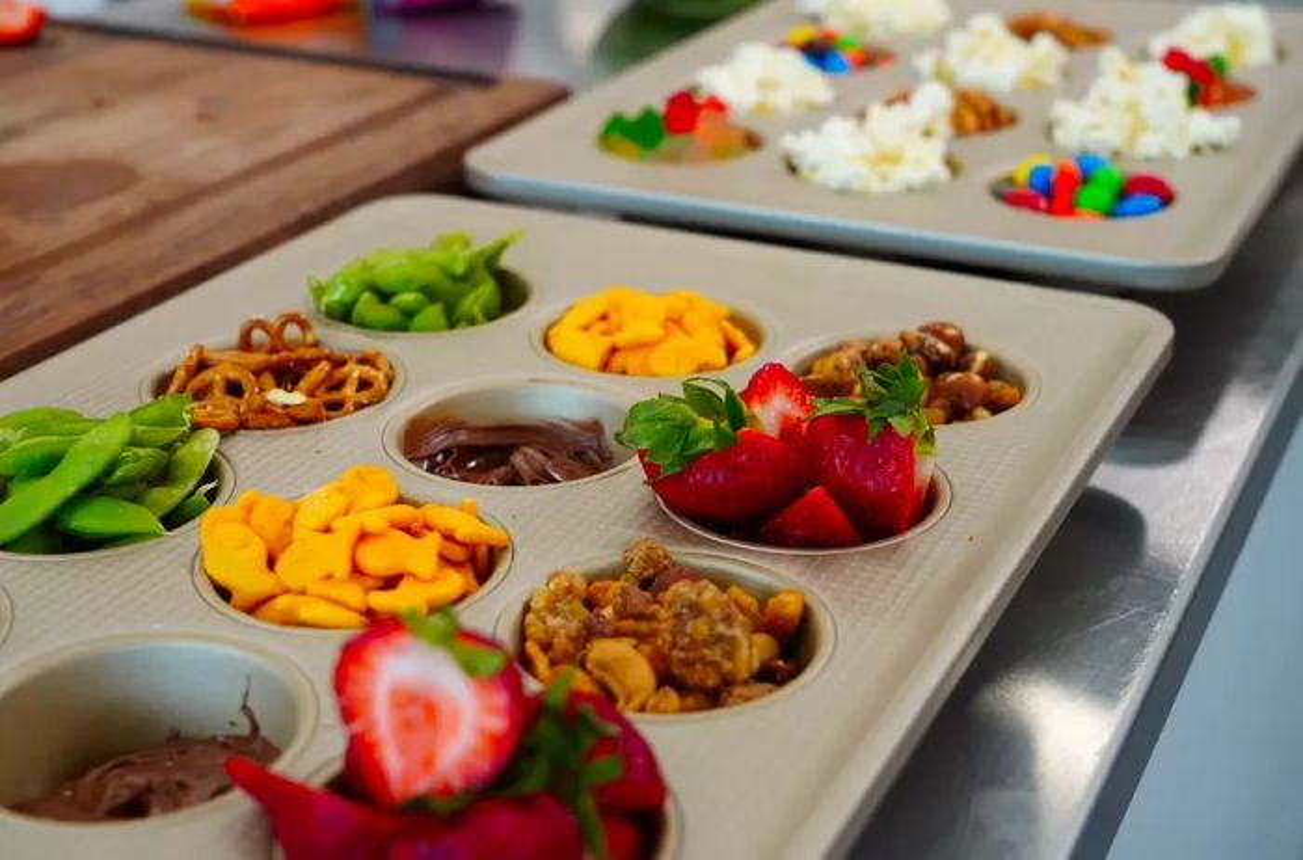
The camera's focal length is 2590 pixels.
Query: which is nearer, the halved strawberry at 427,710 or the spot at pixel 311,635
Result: The halved strawberry at 427,710.
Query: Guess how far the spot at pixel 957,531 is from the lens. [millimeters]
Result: 561 millimetres.
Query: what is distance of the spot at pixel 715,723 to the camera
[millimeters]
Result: 501 millimetres.
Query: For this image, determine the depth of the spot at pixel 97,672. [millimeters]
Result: 528 millimetres.
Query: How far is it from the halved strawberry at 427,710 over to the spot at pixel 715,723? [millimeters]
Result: 73 millimetres.
